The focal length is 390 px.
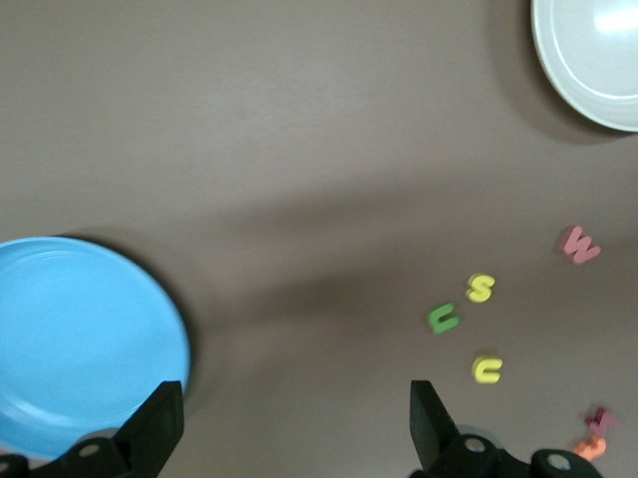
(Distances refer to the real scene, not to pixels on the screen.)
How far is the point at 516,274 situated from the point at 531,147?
0.112 meters

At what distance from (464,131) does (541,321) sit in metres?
0.194

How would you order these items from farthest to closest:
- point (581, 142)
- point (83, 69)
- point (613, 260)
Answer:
point (613, 260), point (581, 142), point (83, 69)

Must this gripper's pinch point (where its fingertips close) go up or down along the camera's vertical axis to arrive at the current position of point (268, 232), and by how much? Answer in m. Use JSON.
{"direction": "up", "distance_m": 0.071}

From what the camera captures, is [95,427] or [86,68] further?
[95,427]

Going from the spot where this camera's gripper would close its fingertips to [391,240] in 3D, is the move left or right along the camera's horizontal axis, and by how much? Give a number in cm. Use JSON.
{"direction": "right", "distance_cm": 7.0}

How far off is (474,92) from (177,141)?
0.241 m

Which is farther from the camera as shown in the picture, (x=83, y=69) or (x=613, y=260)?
(x=613, y=260)

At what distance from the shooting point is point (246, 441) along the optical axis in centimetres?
36.7

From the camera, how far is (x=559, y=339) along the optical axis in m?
0.368

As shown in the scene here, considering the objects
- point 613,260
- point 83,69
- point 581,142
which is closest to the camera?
point 83,69

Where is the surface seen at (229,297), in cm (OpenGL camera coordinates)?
(-8.0, -4.7, -33.4)

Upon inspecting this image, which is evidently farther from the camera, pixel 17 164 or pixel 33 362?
pixel 33 362

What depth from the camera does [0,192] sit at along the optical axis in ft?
0.992

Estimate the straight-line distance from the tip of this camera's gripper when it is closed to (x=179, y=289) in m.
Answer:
0.200

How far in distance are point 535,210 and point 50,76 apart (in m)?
0.407

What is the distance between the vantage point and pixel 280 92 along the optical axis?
0.301 metres

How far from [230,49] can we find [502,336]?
343mm

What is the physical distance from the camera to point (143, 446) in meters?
0.117

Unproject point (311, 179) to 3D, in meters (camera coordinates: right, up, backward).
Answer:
(-0.009, 0.052, -0.317)

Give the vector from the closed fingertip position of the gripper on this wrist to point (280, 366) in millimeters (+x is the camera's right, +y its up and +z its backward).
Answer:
(-27, -51, -188)

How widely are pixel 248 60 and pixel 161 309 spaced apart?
0.210 m

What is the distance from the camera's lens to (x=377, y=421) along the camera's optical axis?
37.2cm

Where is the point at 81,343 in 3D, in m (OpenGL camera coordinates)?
(-0.206, -0.085, -0.328)

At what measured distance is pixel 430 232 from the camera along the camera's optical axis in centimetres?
33.5

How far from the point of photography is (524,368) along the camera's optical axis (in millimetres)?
372

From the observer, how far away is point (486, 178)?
0.328 metres
